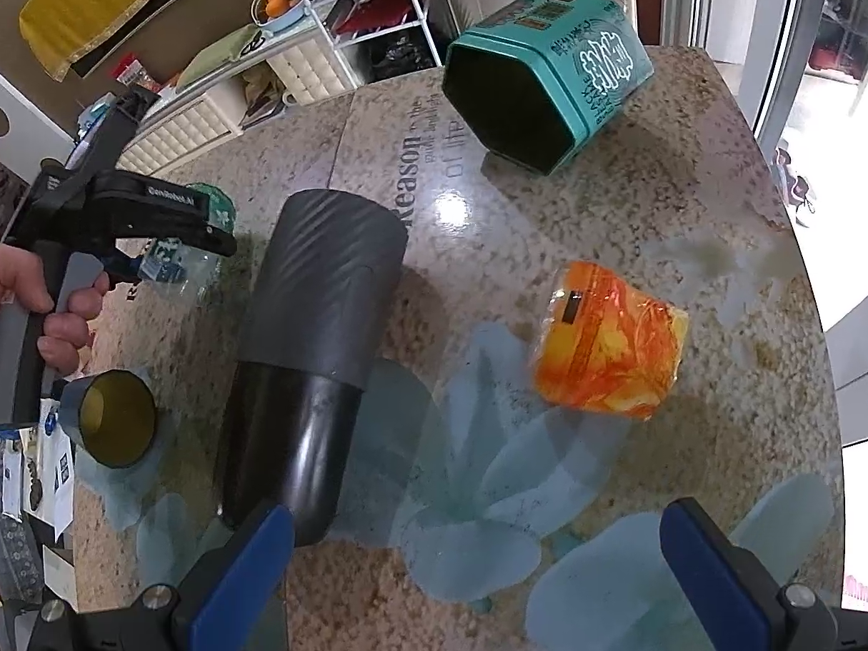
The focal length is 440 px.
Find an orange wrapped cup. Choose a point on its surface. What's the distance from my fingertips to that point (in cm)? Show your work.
Where the fingertips would meet: pixel (482, 496), depth ≈ 12.9 cm
Orange wrapped cup: pixel (609, 341), depth ≈ 15.9 cm
Forward = object depth − fingertip depth = 15.9 − 12.9 = 3.0 cm
Right of the fingertips ≈ 4.8 cm
Down from the fingertips ≈ -4.9 cm
Straight-line distance = √(forward² + right² + down²) = √(3.0² + 4.8² + (-4.9)²) = 7.5 cm
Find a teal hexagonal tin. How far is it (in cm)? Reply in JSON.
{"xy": [541, 84], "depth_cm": 17.9}
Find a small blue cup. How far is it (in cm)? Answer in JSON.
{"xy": [112, 420], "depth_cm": 24.2}
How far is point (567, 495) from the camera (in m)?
0.206
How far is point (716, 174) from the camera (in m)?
0.234
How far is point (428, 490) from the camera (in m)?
0.222
